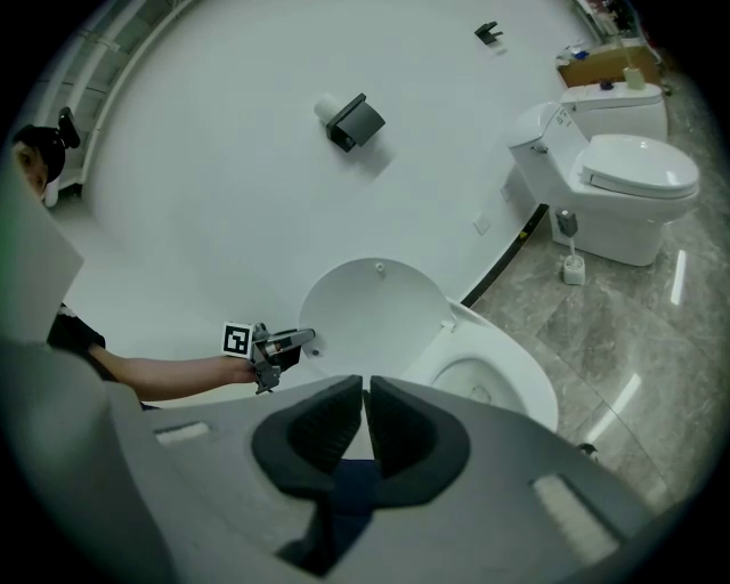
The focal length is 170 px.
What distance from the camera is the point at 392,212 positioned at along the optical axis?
0.666 m

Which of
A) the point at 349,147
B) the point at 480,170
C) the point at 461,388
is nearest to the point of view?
the point at 461,388

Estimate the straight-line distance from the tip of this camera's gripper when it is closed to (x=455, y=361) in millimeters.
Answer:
428

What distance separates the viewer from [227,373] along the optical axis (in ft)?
0.880

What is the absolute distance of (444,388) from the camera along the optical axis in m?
0.402

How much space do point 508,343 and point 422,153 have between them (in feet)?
2.427

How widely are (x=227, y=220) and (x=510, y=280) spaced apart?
143.1 cm

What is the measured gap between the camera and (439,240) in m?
0.744

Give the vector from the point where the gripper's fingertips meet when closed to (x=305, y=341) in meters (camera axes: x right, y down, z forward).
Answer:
(-0.122, 0.057, 0.248)

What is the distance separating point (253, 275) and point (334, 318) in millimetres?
534

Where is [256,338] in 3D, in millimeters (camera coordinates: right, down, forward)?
(-222, 97, 311)

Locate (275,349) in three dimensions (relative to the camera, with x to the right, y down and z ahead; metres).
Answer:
(-0.184, 0.121, 0.321)

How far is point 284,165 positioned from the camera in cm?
52.7

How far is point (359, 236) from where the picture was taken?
690 mm

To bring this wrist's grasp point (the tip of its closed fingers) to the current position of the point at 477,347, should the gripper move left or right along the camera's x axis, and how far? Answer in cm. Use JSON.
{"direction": "right", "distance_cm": 30.6}

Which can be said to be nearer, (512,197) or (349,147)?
(349,147)

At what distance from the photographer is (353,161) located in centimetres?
56.1

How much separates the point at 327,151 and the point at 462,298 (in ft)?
3.191

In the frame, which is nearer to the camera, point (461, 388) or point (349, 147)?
point (461, 388)

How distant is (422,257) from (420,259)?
0.015 m

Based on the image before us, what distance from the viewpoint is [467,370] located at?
15.16 inches

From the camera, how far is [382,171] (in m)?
0.591

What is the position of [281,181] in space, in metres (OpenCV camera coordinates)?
(-0.316, -0.413, 0.550)

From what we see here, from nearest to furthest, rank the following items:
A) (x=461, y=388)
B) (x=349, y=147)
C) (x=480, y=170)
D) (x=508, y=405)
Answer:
(x=508, y=405) → (x=461, y=388) → (x=349, y=147) → (x=480, y=170)

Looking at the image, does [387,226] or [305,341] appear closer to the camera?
[305,341]

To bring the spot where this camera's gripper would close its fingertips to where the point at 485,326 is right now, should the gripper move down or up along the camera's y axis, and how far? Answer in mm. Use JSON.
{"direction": "down", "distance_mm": 47}

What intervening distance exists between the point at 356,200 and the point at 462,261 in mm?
602
